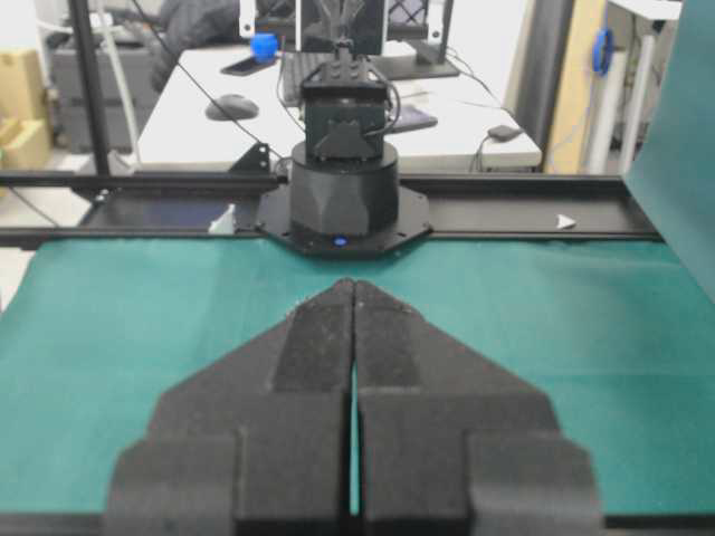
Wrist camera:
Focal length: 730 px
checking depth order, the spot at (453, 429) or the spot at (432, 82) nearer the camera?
The spot at (453, 429)

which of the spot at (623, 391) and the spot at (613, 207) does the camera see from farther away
The spot at (613, 207)

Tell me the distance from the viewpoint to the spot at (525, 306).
28.0 in

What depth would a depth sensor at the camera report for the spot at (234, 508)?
3.1 in

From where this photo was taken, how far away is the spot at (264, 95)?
52.9 in

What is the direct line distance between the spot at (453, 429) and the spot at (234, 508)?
1.1 in

